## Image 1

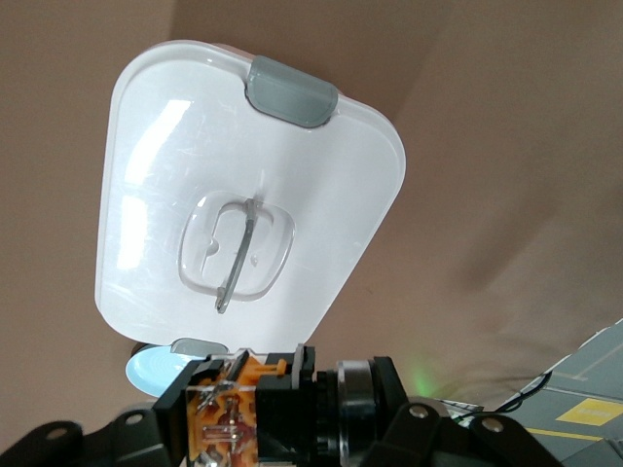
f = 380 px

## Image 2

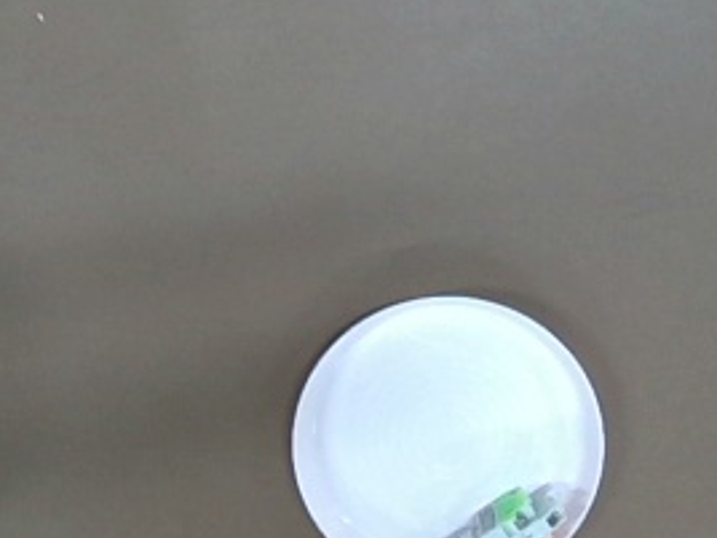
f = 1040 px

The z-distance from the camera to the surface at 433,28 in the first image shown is 390 millimeters.
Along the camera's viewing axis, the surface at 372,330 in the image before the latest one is 692 millimeters out.
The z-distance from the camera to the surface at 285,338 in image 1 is 437 millimeters.
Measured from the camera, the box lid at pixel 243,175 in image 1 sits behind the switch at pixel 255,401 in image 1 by 181 millimeters.
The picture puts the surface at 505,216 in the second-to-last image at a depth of 553 millimeters.
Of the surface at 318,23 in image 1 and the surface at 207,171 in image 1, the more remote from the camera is the surface at 318,23 in image 1.
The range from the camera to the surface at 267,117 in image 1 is 275 millimeters.
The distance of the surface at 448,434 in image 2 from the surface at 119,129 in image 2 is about 268 millimeters.
